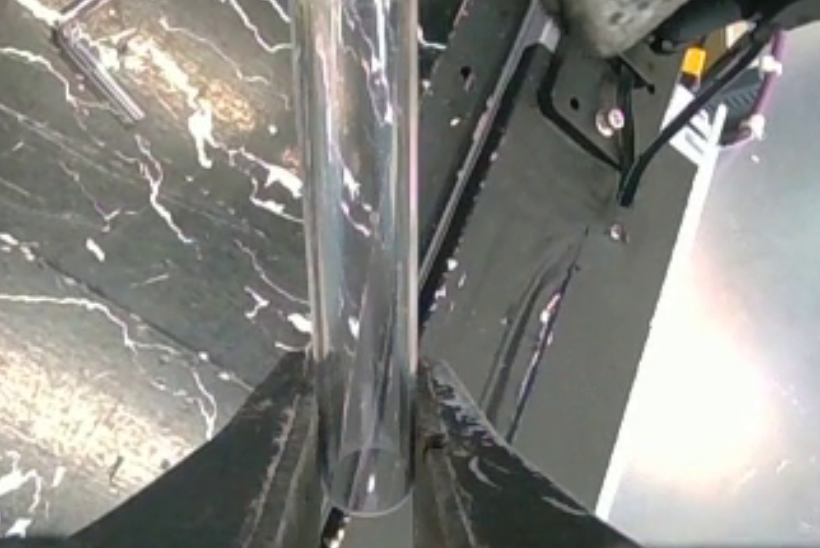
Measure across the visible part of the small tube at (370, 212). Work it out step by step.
Actual span: about 1.1 cm
Endpoints: (306, 212), (413, 212)
Span in the image = 413 - 306 = 107 px
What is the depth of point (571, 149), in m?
0.477
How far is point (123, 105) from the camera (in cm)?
35.6
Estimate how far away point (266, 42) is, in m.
0.395
